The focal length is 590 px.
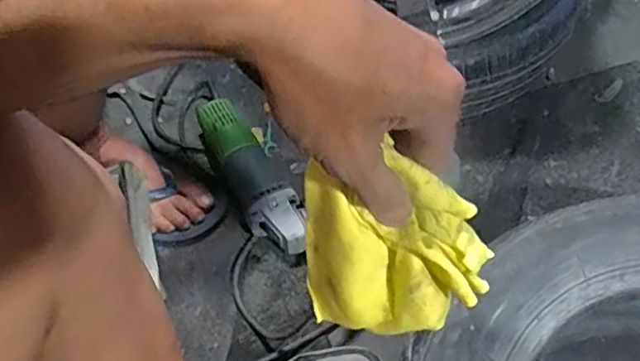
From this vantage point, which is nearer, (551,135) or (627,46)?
(551,135)

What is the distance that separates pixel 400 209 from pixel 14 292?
0.585 feet

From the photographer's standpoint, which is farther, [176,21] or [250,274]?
[250,274]

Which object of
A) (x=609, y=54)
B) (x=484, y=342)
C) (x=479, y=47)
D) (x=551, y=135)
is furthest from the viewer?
(x=609, y=54)

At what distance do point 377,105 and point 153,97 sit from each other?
0.730 m

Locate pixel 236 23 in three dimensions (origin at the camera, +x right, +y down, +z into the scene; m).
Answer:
(-0.028, -0.051, 0.194)

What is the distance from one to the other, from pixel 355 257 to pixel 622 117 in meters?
0.690

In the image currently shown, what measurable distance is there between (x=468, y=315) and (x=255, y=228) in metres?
0.307

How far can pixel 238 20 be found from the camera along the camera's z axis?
0.194 m

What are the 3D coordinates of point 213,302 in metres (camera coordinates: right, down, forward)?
(-0.128, 0.146, 0.710)

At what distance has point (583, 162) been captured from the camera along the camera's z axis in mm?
800

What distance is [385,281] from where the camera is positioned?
12.70 inches

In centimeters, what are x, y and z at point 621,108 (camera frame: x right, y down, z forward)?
(43.5, -10.3, 85.3)

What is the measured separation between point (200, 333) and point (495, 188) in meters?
0.415

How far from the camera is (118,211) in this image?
0.312 m

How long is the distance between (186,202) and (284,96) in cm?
56.4

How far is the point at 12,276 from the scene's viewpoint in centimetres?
25.2

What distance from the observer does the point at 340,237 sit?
30.1 cm

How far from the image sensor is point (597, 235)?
548 millimetres

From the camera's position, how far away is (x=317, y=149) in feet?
0.764

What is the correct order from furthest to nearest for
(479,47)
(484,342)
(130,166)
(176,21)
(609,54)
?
(609,54) > (479,47) > (130,166) > (484,342) > (176,21)

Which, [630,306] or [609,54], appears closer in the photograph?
[630,306]

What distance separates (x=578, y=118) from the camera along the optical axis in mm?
841
